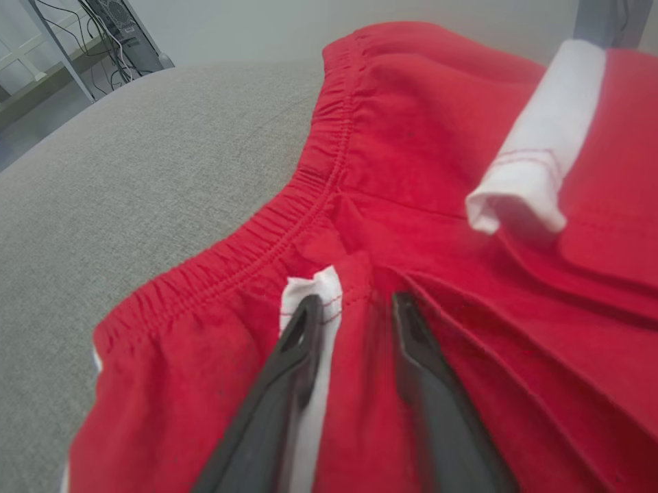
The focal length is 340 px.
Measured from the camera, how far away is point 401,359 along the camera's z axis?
0.07 meters

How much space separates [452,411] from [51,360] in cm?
16.3

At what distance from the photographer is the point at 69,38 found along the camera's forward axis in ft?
5.41

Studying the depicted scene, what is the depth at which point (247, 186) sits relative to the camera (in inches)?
6.97

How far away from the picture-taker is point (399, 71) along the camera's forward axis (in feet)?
0.43

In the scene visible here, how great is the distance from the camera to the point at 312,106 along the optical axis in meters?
0.22

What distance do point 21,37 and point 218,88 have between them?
2.15 m

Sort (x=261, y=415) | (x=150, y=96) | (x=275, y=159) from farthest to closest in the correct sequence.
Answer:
1. (x=150, y=96)
2. (x=275, y=159)
3. (x=261, y=415)

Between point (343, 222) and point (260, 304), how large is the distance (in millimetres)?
41

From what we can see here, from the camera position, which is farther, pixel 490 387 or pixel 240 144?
pixel 240 144

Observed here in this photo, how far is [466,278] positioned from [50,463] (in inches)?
5.96

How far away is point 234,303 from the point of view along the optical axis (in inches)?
4.43

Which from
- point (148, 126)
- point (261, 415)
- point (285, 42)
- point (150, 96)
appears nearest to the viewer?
point (261, 415)

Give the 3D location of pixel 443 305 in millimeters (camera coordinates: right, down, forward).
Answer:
(32, 17, 91)

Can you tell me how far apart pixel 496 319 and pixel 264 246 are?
8.0cm

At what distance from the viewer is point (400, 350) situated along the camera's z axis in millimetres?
74

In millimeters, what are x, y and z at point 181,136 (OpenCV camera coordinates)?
(-104, -77, 251)

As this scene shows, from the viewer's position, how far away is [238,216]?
0.16m

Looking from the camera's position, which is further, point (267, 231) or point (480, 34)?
point (480, 34)

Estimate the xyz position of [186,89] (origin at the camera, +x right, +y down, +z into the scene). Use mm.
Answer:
(-135, -149, 339)

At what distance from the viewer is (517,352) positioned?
79 millimetres

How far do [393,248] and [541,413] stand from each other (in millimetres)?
60

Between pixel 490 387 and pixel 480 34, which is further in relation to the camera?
pixel 480 34
